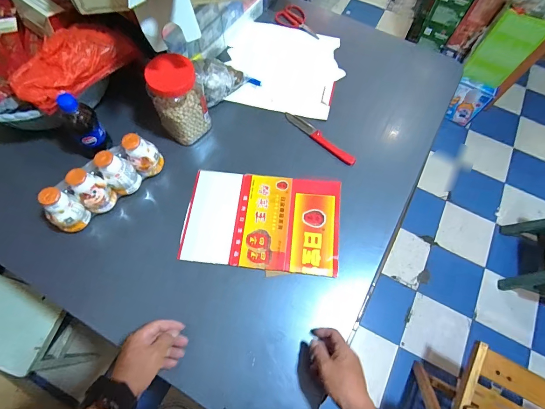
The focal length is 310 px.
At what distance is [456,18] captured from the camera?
1.494m

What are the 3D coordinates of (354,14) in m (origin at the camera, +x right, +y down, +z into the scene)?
(0.553, -1.284, 2.081)

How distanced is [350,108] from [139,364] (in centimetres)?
208.8

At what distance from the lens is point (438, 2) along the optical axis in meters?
1.493

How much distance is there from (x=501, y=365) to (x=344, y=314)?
70.7 centimetres

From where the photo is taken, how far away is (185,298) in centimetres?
56.7

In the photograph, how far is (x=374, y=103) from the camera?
6.697 ft

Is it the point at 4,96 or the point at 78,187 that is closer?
the point at 78,187

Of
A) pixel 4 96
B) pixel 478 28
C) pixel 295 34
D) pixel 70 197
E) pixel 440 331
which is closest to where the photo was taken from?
pixel 70 197

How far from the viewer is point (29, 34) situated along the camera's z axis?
2.166ft

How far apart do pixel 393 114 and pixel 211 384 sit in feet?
6.211

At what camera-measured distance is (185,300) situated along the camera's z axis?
56.6 centimetres

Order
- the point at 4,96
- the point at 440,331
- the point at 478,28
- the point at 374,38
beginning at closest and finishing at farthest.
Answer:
the point at 4,96
the point at 440,331
the point at 478,28
the point at 374,38

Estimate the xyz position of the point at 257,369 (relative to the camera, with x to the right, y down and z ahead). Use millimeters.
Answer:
(-26, 283, 531)

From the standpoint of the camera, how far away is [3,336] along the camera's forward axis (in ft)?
2.784

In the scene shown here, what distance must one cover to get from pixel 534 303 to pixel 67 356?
190.0 cm

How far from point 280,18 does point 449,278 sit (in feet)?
4.168

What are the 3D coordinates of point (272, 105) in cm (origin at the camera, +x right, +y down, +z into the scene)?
(-0.1, -24.9, 77.4)

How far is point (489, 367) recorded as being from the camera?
93.2cm

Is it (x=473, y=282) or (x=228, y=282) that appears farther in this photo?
(x=473, y=282)

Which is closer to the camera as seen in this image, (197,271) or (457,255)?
(197,271)

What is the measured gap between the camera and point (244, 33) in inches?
33.92

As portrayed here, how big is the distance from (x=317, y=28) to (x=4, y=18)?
6.357 feet
